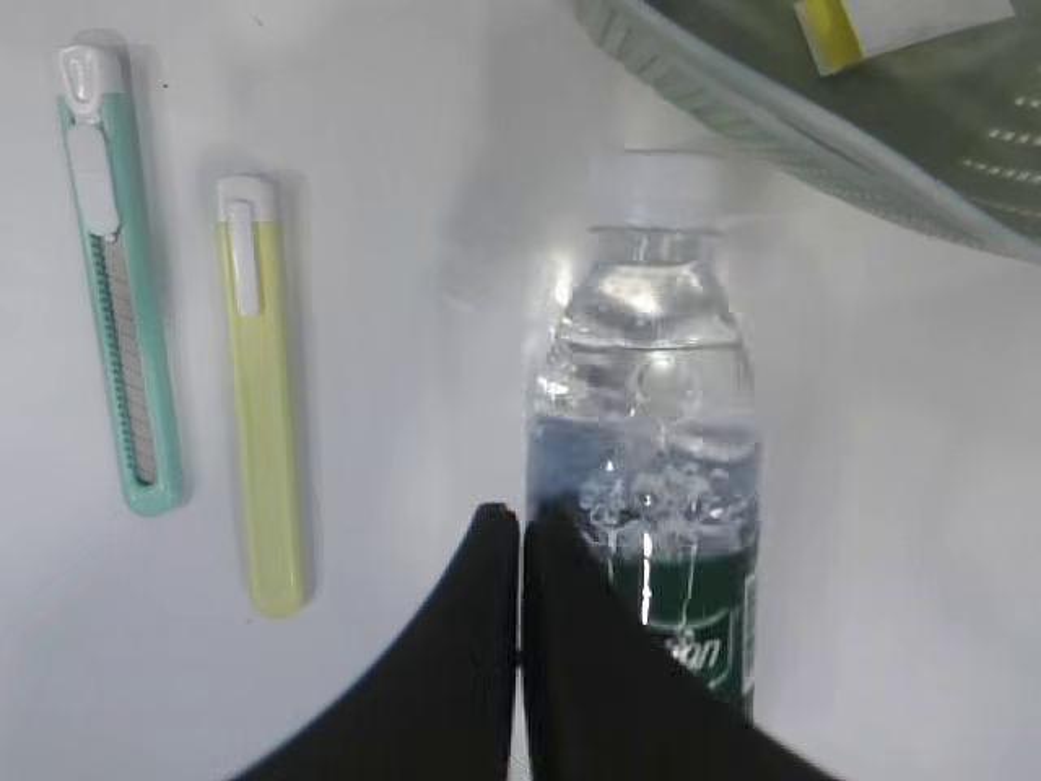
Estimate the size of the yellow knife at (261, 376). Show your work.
Physical size ≈ 12.7 cm
Opposite edges: (244, 175), (283, 617)
Apparent size = √((283 − 244)² + (617 − 175)²) = 444 px
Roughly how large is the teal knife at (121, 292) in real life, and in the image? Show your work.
Physical size ≈ 12.7 cm
Opposite edges: (87, 43), (153, 515)
Apparent size = √((153 − 87)² + (515 − 43)²) = 477 px
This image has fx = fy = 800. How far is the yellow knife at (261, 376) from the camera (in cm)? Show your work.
Distance from the camera = focal length × physical size ÷ apparent size = 800 × 12.7 ÷ 444 = 22.9 cm
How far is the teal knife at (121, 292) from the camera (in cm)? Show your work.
Distance from the camera = focal length × physical size ÷ apparent size = 800 × 12.7 ÷ 477 = 21.3 cm
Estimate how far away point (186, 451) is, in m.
0.233
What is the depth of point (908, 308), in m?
0.234
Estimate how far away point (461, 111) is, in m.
0.220
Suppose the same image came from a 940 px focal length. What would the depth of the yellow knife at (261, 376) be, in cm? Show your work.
Distance from the camera = focal length × physical size ÷ apparent size = 940 × 12.7 ÷ 444 = 26.9 cm
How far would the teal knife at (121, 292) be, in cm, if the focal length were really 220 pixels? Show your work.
Distance from the camera = focal length × physical size ÷ apparent size = 220 × 12.7 ÷ 477 = 5.9 cm
